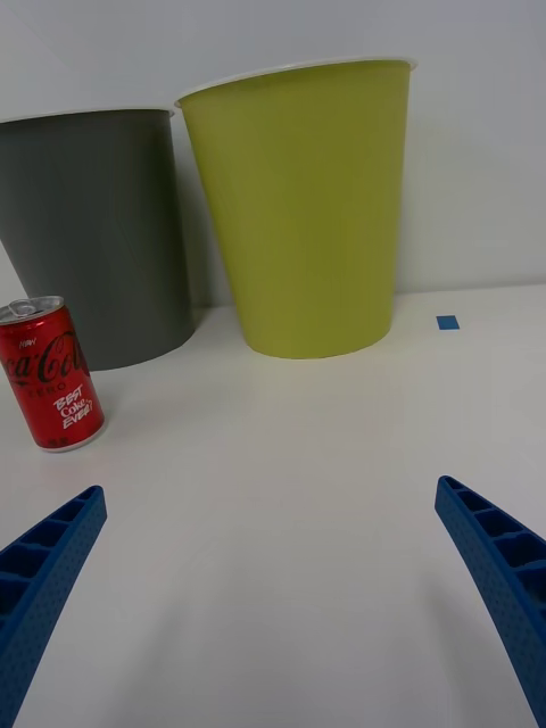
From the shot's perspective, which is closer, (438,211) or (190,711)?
(190,711)

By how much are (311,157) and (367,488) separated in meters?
0.237

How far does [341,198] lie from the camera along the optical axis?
1.139ft

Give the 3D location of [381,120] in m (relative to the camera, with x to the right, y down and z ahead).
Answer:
(0.083, -0.184, 0.332)

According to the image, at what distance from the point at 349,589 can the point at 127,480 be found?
15.9 cm

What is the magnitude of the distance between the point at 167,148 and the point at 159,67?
0.124 metres

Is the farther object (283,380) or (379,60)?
(283,380)

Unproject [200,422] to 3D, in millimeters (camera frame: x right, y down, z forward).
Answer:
(-54, 44, 342)

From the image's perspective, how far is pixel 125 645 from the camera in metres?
0.188

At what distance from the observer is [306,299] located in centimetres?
38.7

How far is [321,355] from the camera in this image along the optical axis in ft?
1.356

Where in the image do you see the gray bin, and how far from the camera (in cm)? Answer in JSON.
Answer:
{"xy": [104, 228], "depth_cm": 39.2}

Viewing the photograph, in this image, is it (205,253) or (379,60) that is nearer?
(379,60)

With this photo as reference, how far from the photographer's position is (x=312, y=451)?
0.958ft

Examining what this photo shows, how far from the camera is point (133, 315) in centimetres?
43.7

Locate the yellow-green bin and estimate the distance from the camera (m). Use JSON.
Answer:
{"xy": [308, 206], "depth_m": 0.347}

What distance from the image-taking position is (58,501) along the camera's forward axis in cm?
27.8

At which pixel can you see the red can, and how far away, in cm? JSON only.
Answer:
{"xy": [51, 373], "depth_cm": 30.1}

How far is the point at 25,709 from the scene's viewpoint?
17.1cm

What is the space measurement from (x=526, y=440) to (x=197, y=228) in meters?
0.431
